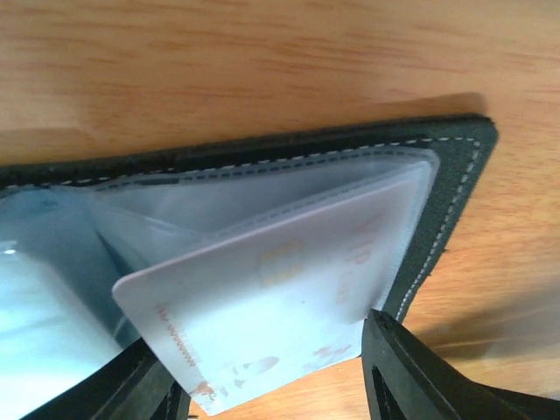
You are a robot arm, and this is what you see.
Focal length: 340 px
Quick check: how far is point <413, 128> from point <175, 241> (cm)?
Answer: About 4.8 centimetres.
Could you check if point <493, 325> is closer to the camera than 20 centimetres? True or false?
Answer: True.
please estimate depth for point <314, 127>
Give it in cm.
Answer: About 6.1 centimetres.
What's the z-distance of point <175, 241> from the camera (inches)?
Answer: About 2.5 inches.
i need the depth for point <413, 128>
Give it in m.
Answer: About 0.062 metres.
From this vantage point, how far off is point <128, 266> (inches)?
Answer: About 2.6 inches.
